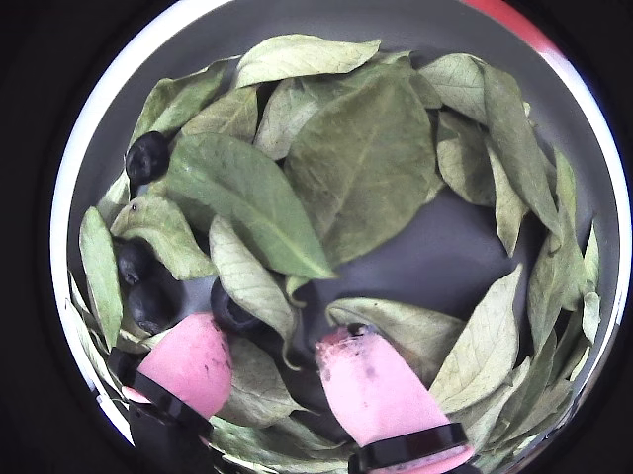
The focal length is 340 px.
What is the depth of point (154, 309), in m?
0.11
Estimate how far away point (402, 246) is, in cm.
10.9
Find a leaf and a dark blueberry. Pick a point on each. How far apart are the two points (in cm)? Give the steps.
Leaf: pixel (150, 217), depth ≈ 10.7 cm
Dark blueberry: pixel (150, 306), depth ≈ 11.0 cm
Difference in the image plane ≈ 2.8 cm
Depth difference = 11.0 - 10.7 = 0.3 cm
Straight-line distance = √(difference in the image plane² + depth difference²) = √(2.8² + 0.3²) = 2.8 cm
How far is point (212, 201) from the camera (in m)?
0.10
